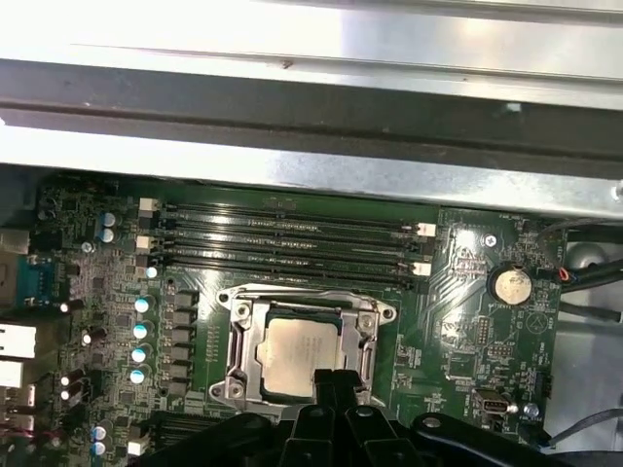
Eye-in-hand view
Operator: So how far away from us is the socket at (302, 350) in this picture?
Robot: 21.6 cm
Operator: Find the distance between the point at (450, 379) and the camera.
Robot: 22.3 cm
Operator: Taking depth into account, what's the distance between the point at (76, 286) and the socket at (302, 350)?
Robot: 14.0 cm
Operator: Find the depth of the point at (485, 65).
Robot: 23.8 cm
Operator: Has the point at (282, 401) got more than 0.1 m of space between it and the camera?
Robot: yes
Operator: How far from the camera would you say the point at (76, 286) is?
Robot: 22.8 cm
